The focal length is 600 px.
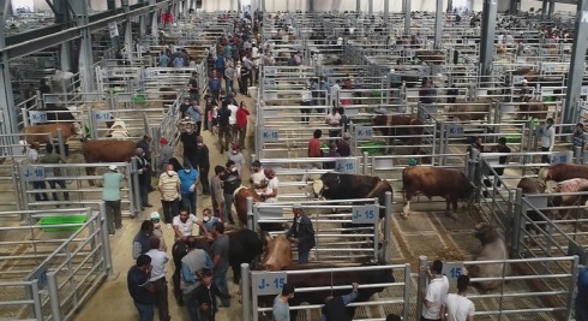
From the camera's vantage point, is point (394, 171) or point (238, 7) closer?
point (394, 171)

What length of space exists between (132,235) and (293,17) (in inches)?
1324

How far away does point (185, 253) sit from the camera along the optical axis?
28.0 feet

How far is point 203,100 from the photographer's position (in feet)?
74.7

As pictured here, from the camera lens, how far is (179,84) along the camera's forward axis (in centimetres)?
2136

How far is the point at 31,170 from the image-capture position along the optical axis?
468 inches

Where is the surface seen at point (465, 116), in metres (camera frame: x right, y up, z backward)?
(5.17, 1.34, -17.89)

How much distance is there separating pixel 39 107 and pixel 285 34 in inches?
698

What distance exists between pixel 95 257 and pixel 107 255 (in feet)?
1.61

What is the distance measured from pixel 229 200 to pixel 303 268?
154 inches

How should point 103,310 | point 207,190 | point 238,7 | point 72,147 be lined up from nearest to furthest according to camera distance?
point 103,310 → point 207,190 → point 72,147 → point 238,7

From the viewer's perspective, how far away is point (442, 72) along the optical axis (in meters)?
22.9

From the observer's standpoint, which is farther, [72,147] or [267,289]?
[72,147]

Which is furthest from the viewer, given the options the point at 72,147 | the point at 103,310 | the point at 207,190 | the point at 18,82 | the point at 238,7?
the point at 238,7

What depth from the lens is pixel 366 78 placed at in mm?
21104

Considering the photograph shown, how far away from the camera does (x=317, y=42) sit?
3138 cm

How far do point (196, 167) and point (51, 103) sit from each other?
275 inches

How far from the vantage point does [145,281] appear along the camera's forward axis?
25.5 feet

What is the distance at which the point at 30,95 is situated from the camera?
847 inches

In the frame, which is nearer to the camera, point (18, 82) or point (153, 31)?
point (18, 82)

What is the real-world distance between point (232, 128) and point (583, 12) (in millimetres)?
9744

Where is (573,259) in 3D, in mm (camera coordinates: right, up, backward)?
(3729, -1316, -7845)

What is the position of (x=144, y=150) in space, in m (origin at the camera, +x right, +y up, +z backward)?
(-3.24, 0.21, -13.20)
